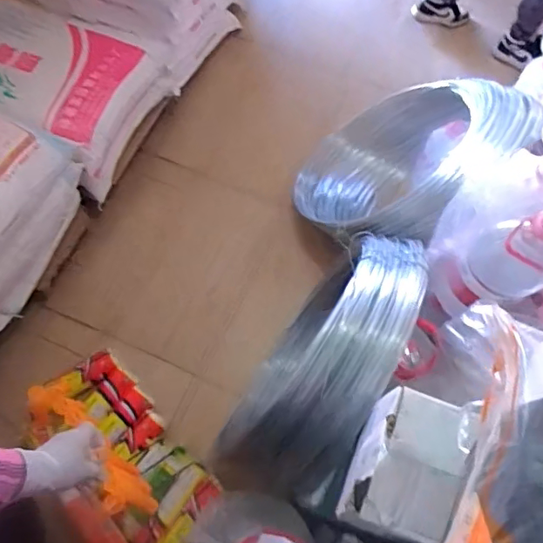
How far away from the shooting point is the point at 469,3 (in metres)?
1.802

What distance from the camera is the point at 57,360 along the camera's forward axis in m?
1.421

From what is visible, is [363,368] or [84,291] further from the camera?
[84,291]

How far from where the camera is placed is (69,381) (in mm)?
1328

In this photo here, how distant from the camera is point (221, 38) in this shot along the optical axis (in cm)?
185.4

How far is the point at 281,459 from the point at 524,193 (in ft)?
2.142

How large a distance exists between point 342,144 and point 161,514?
1.144 meters

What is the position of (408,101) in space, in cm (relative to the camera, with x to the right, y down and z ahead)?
(39.6, -49.4, 155.1)

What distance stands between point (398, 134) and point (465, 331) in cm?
81.3

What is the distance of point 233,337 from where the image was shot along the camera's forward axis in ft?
5.001

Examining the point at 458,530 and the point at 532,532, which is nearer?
the point at 532,532

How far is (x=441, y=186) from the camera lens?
3.949ft

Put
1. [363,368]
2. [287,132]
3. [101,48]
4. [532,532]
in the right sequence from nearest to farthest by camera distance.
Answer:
[532,532], [363,368], [101,48], [287,132]

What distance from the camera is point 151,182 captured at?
1.671m

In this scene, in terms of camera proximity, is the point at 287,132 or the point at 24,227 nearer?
the point at 24,227

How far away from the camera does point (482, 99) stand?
1.369 meters

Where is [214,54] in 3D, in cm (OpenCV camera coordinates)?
(-20.2, -77.3, 186.7)

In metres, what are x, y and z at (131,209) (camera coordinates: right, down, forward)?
(-0.439, -0.193, 1.633)

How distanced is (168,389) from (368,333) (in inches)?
26.67

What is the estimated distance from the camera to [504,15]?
5.862 ft

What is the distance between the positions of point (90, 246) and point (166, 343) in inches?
14.65

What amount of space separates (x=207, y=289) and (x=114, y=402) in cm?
44.1

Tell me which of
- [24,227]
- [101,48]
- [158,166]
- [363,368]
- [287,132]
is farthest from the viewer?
[287,132]
